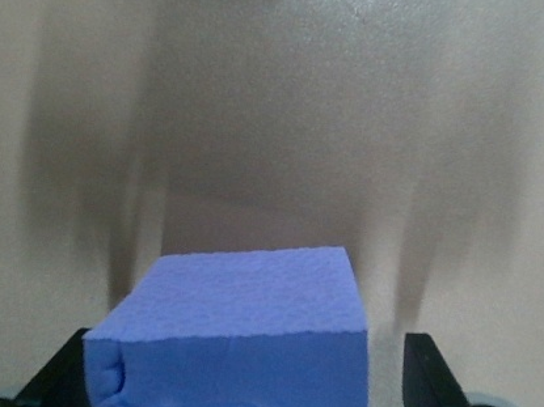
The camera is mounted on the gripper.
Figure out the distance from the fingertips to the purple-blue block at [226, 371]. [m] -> 0.062
